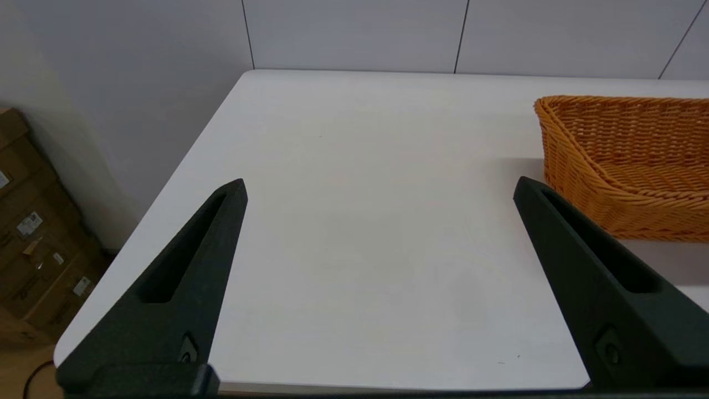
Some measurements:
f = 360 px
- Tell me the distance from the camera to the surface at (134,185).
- 909 millimetres
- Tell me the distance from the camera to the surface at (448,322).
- 303 millimetres
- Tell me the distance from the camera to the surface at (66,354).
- 263 millimetres
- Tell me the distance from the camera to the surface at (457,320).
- 304 millimetres
